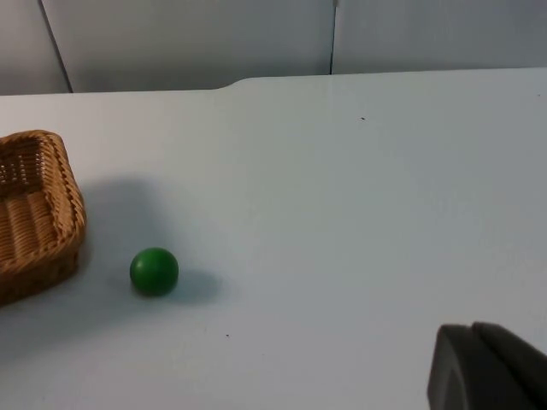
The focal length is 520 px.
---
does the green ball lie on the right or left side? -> left
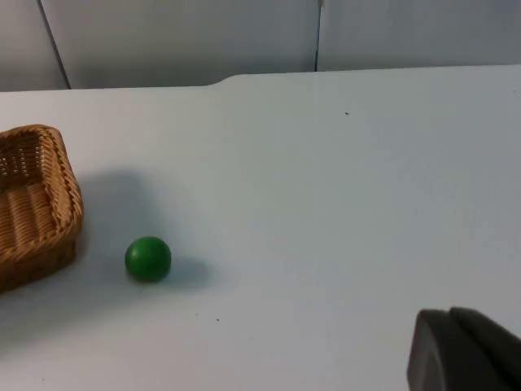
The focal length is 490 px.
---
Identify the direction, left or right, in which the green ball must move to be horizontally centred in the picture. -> right
